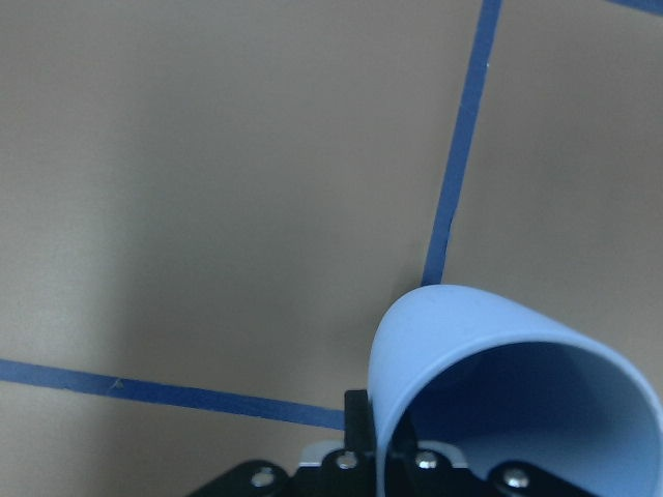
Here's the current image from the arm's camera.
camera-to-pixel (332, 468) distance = 11.1 centimetres
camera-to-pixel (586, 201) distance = 24.7 centimetres
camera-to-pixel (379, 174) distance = 23.6 centimetres
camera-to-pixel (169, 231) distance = 22.8 centimetres
